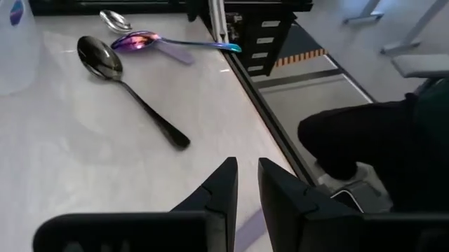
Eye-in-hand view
Query: How far to go forward till I'm level with the black spoon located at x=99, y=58?
(1) 19.6 centimetres
(2) 13.0 centimetres
(3) 8.7 centimetres
(4) 29.5 centimetres
Result: (1) 19.6 centimetres
Query: How far above or below the gripper's pointing line does the white bin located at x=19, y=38 sit in the in-hand camera?
(1) up by 6.4 centimetres
(2) down by 6.4 centimetres
Result: (1) up by 6.4 centimetres
Query: if the hand moves 30 centimetres straight ahead, does it still fall short of the white bin
(1) No
(2) Yes
Result: (1) No
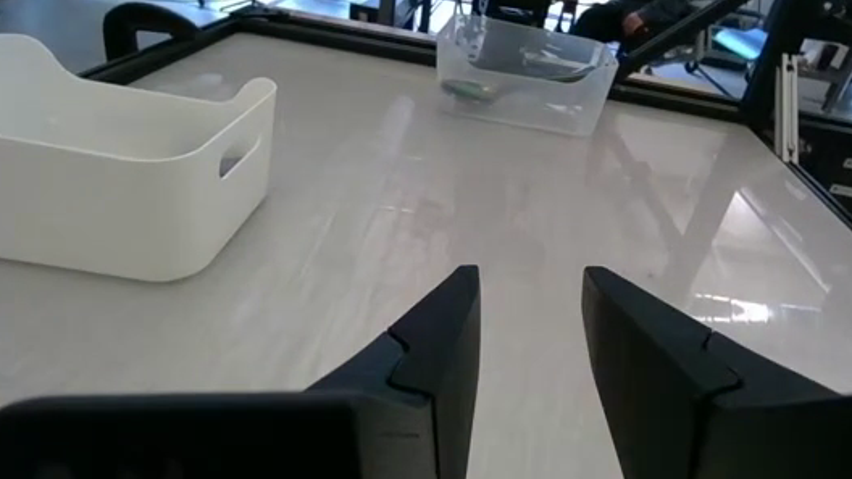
Query: How far to go forward till I'm level with the white bin located at x=115, y=171?
(1) 26.6 centimetres
(2) 14.1 centimetres
(3) 7.4 centimetres
(4) 3.9 centimetres
Result: (2) 14.1 centimetres
